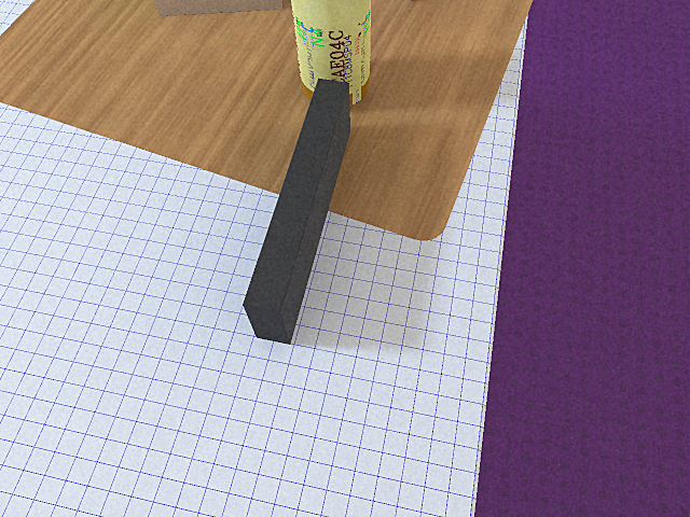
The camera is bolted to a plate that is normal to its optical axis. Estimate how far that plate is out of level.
29 deg
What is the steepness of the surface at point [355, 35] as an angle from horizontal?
90 deg
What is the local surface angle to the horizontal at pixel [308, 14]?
90 deg
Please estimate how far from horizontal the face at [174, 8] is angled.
90 deg
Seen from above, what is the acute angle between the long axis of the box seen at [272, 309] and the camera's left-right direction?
77 deg
